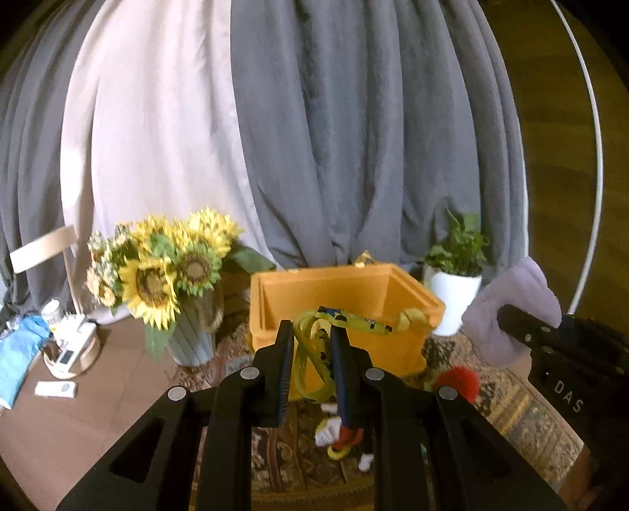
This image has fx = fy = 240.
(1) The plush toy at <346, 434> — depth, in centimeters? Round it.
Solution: 22
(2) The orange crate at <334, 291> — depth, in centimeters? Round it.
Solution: 48
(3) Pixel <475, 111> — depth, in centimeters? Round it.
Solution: 38
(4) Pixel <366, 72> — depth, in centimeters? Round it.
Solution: 39
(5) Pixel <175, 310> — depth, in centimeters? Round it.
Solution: 27
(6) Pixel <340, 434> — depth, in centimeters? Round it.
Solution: 23
